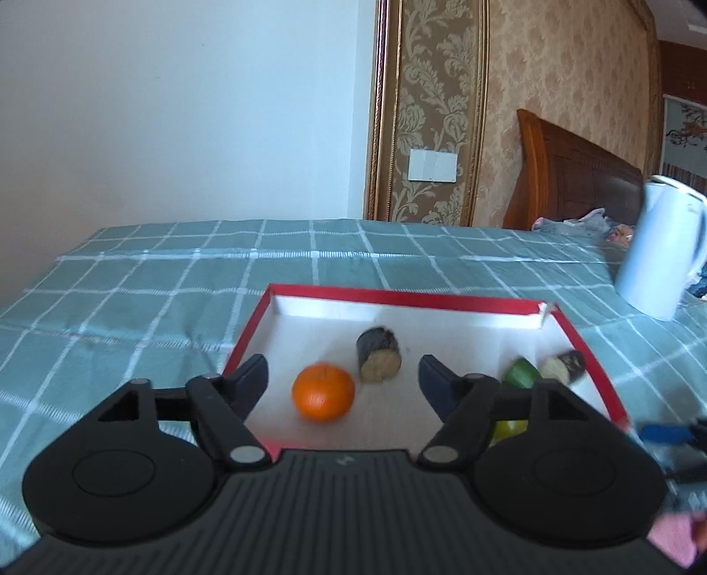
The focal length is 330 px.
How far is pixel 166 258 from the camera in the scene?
44.9cm

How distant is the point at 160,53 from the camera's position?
1.831 feet

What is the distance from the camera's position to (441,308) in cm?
33.6

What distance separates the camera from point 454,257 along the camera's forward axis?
1.728ft

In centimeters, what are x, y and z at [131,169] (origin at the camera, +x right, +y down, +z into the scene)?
(-52.6, -27.4, 65.8)

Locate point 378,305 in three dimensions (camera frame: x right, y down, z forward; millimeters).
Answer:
(35, 26, 337)

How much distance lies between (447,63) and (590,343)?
832 mm

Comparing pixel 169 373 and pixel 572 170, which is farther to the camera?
pixel 572 170

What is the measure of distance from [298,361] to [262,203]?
2.115 feet

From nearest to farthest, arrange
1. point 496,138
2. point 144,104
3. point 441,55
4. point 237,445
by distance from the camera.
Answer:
1. point 237,445
2. point 144,104
3. point 441,55
4. point 496,138

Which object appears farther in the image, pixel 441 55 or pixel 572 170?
pixel 572 170

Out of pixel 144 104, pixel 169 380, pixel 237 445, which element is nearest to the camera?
pixel 237 445

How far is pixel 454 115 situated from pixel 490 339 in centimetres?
78.1

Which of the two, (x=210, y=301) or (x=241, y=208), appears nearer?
(x=210, y=301)

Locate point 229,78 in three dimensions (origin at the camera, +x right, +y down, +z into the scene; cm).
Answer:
(-28.0, -49.1, 66.1)

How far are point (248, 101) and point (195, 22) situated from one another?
26.7cm

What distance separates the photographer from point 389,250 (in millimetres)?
528

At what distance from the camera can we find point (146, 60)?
0.553 metres

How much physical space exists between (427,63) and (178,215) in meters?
0.782

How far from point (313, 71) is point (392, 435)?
83.5cm

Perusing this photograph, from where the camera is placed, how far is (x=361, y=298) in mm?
336

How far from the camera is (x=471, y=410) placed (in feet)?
0.257

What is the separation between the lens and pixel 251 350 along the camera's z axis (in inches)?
10.62
